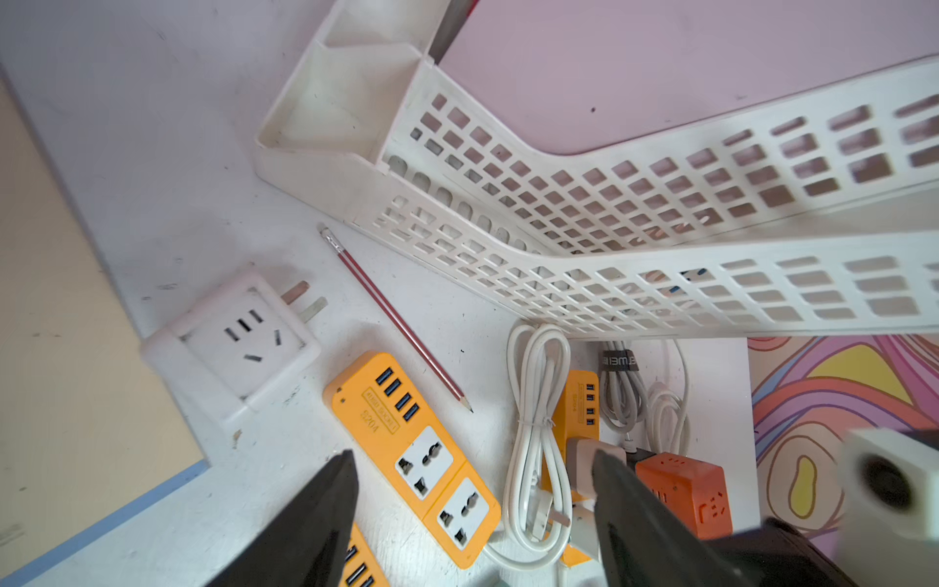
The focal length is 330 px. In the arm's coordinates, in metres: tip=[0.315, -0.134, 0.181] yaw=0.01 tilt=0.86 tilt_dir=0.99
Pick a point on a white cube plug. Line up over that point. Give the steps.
White cube plug: pixel (238, 340)
Going straight down, the gripper lands at: (353, 414)
Gap right in the image ≈ -0.064 m
Gap up in the image ≈ 0.041 m
Image right, in the arm's axes = (cos(yaw), sin(yaw)) = (cos(0.01), sin(0.01)) = (1.000, 0.010)
Image up, in the arm's axes = (-sin(yaw), cos(yaw)) = (-0.010, 1.000)
Move = gap right × image right + gap up × image up = -0.064 × (1.000, 0.010) + 0.041 × (-0.010, 1.000) = (-0.064, 0.040) m
Target = tip + move = (0.315, -0.134) + (-0.064, 0.040) = (0.251, -0.094) m
Distance to move = √((-0.064)² + 0.040²) = 0.075 m
Lined up to begin with (within 0.02 m)? 0.075 ≥ 0.02, so no
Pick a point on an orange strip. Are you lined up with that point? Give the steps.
Orange strip: pixel (411, 458)
Going straight down, the gripper lands at: (353, 414)
Gap right in the image ≈ 0.042 m
Gap up in the image ≈ -0.030 m
Image right, in the arm's axes = (cos(yaw), sin(yaw)) = (cos(0.01), sin(0.01)) = (1.000, 0.010)
Image up, in the arm's axes = (-sin(yaw), cos(yaw)) = (-0.010, 1.000)
Move = gap right × image right + gap up × image up = 0.042 × (1.000, 0.010) + (-0.030) × (-0.010, 1.000) = (0.042, -0.030) m
Target = tip + move = (0.315, -0.134) + (0.042, -0.030) = (0.357, -0.164) m
Distance to move = √(0.042² + (-0.030)²) = 0.052 m
Lined up (within 0.02 m)? 0.052 ≥ 0.02, so no
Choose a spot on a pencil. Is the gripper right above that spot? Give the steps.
Pencil: pixel (396, 321)
Going straight down, the gripper lands at: (353, 414)
Gap right in the image ≈ 0.036 m
Gap up in the image ≈ 0.061 m
Image right, in the arm's axes = (cos(yaw), sin(yaw)) = (cos(0.01), sin(0.01)) = (1.000, 0.010)
Image up, in the arm's axes = (-sin(yaw), cos(yaw)) = (-0.010, 1.000)
Move = gap right × image right + gap up × image up = 0.036 × (1.000, 0.010) + 0.061 × (-0.010, 1.000) = (0.035, 0.061) m
Target = tip + move = (0.315, -0.134) + (0.035, 0.061) = (0.350, -0.073) m
Distance to move = √(0.035² + 0.061²) = 0.070 m
Lined up (within 0.02 m)? 0.070 ≥ 0.02, so no
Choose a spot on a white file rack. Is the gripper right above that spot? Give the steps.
White file rack: pixel (559, 213)
Going straight down, the gripper lands at: (353, 414)
Gap right in the image ≈ 0.165 m
Gap up in the image ≈ 0.155 m
Image right, in the arm's axes = (cos(yaw), sin(yaw)) = (cos(0.01), sin(0.01)) = (1.000, 0.010)
Image up, in the arm's axes = (-sin(yaw), cos(yaw)) = (-0.010, 1.000)
Move = gap right × image right + gap up × image up = 0.165 × (1.000, 0.010) + 0.155 × (-0.010, 1.000) = (0.163, 0.157) m
Target = tip + move = (0.315, -0.134) + (0.163, 0.157) = (0.478, 0.023) m
Distance to move = √(0.163² + 0.157²) = 0.226 m
Lined up (within 0.02 m)? 0.226 ≥ 0.02, so no
